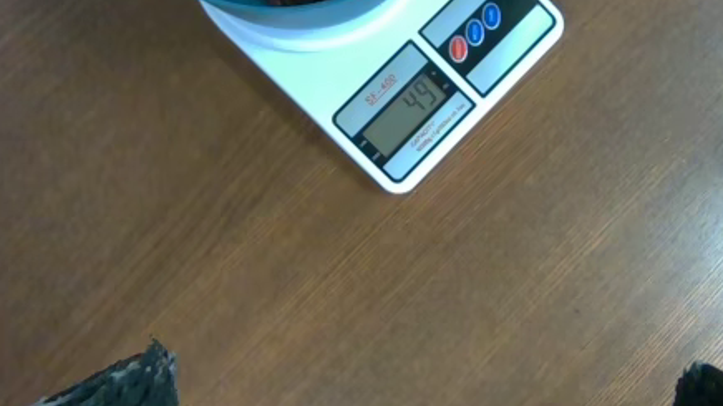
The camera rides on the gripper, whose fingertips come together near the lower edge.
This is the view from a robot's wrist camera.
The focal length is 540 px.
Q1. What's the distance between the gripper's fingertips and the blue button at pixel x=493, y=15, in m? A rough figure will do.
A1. 0.27

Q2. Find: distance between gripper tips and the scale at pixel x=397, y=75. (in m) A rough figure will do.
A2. 0.25

